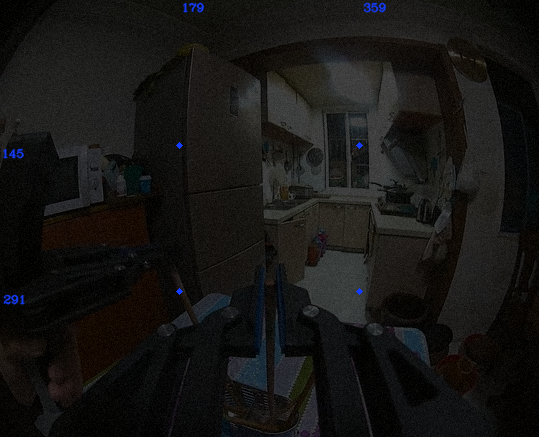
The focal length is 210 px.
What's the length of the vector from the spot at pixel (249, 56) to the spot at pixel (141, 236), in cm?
144.8cm

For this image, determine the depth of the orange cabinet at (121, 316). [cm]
71.1cm

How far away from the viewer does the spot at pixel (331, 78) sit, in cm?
192.8cm

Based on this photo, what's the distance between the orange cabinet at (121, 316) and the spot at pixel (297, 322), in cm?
104.1cm

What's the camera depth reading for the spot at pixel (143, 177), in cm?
78.8cm

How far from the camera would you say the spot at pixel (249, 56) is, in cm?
119.1cm

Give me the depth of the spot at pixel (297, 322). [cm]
7.6cm

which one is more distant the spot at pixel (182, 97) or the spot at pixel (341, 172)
The spot at pixel (341, 172)

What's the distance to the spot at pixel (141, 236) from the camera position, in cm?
83.7cm

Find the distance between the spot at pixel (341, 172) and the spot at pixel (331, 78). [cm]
166.0cm

